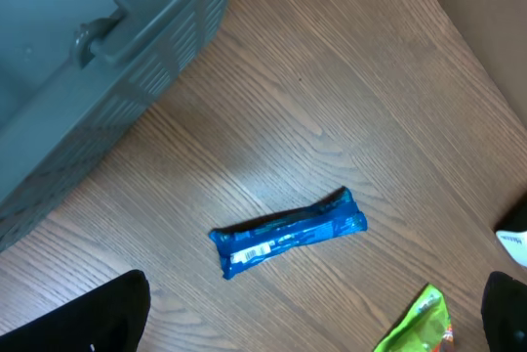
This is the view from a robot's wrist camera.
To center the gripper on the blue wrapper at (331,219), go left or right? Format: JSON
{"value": "right"}

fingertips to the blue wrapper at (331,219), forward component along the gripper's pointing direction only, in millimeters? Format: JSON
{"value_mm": 266}

